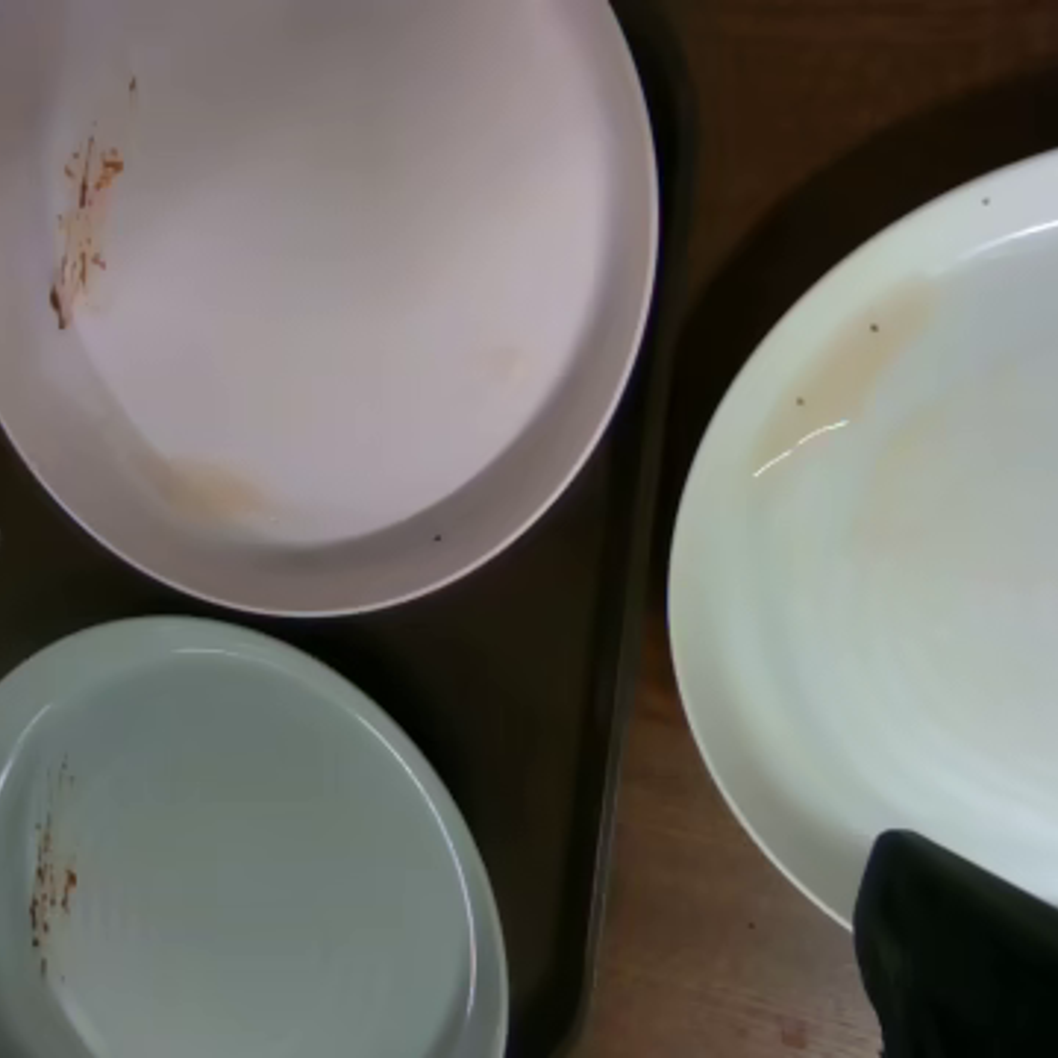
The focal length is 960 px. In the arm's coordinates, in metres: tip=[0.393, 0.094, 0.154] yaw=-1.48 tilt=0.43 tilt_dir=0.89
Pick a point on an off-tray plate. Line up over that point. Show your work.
Off-tray plate: at (1053, 530)
Going straight down, the gripper lands at: (597, 583)
Gap right in the picture ≈ 0.099 m
Gap up in the picture ≈ 0.020 m
Picture right, in the arm's axes = (cos(yaw), sin(yaw)) = (cos(-1.48), sin(-1.48)) = (0.091, -0.996)
Picture up, in the arm's axes = (-sin(yaw), cos(yaw)) = (0.996, 0.091)
Move = gap right × picture right + gap up × picture up = 0.099 × (0.091, -0.996) + 0.020 × (0.996, 0.091) = (0.029, -0.097) m
Goal = tip + move = (0.393, 0.094) + (0.029, -0.097) = (0.422, -0.003) m
Distance to move = √(0.029² + (-0.097)²) = 0.101 m
Already lined up (within 0.02 m)? 0.101 ≥ 0.02, so no
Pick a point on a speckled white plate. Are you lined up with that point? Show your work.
Speckled white plate: at (304, 268)
Going straight down, the gripper lands at: (597, 583)
Gap right in the picture ≈ -0.079 m
Gap up in the picture ≈ 0.081 m
Picture right, in the arm's axes = (cos(yaw), sin(yaw)) = (cos(-1.48), sin(-1.48)) = (0.091, -0.996)
Picture up, in the arm's axes = (-sin(yaw), cos(yaw)) = (0.996, 0.091)
Move = gap right × picture right + gap up × picture up = -0.079 × (0.091, -0.996) + 0.081 × (0.996, 0.091) = (0.073, 0.086) m
Goal = tip + move = (0.393, 0.094) + (0.073, 0.086) = (0.466, 0.180) m
Distance to move = √(0.073² + 0.086²) = 0.113 m
Lined up (within 0.02 m)? 0.113 ≥ 0.02, so no
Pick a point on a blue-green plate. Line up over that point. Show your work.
Blue-green plate: at (216, 856)
Going straight down, the gripper lands at: (597, 583)
Gap right in the picture ≈ -0.113 m
Gap up in the picture ≈ -0.093 m
Picture right, in the arm's axes = (cos(yaw), sin(yaw)) = (cos(-1.48), sin(-1.48)) = (0.091, -0.996)
Picture up, in the arm's axes = (-sin(yaw), cos(yaw)) = (0.996, 0.091)
Move = gap right × picture right + gap up × picture up = -0.113 × (0.091, -0.996) + (-0.093) × (0.996, 0.091) = (-0.103, 0.104) m
Goal = tip + move = (0.393, 0.094) + (-0.103, 0.104) = (0.290, 0.198) m
Distance to move = √((-0.103)² + 0.104²) = 0.146 m
Already lined up (within 0.02 m)? 0.146 ≥ 0.02, so no
